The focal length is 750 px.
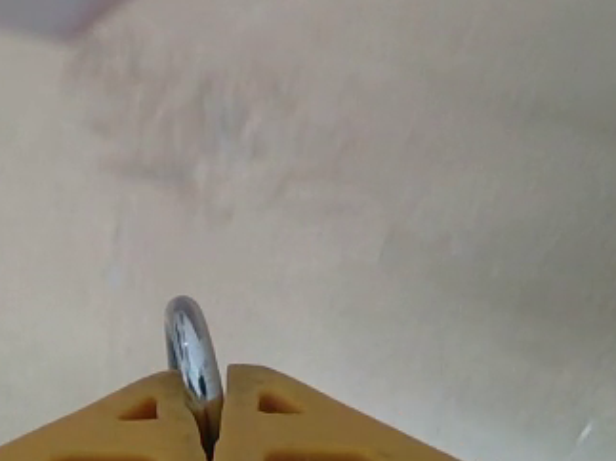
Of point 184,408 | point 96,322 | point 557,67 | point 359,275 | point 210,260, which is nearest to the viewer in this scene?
point 184,408

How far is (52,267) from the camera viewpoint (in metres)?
0.230

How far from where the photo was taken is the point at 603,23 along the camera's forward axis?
142 millimetres

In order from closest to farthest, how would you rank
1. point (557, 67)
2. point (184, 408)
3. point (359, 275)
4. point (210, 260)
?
point (184, 408), point (557, 67), point (359, 275), point (210, 260)

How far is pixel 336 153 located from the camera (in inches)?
6.84

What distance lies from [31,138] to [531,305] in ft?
0.534

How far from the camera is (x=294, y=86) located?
0.179 metres

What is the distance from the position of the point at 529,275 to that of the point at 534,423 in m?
0.028

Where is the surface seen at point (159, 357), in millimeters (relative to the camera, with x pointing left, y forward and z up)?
(41, 206, -34)

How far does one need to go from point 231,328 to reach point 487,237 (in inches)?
2.76

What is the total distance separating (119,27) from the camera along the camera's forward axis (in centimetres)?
21.1

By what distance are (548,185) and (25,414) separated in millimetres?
177

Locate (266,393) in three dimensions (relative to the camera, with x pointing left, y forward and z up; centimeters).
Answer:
(0.5, 8.7, -1.8)

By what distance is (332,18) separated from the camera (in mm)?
172

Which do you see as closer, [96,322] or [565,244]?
[565,244]

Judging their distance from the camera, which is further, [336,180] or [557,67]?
[336,180]

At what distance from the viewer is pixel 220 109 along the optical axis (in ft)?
0.628

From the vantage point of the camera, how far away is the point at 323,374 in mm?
178

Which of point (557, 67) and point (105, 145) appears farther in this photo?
point (105, 145)

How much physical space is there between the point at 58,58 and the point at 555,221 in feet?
0.516

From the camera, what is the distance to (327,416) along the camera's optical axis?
82mm

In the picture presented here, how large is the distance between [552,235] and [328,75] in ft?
0.199

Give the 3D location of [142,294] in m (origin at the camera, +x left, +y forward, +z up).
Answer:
(0.047, 0.209, -0.018)
